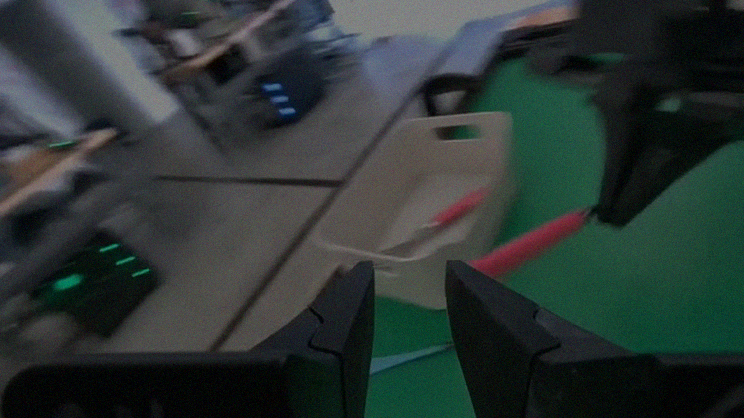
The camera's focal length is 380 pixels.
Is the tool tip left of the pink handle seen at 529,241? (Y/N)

Y.

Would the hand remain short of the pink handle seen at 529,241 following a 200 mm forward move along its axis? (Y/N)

N.

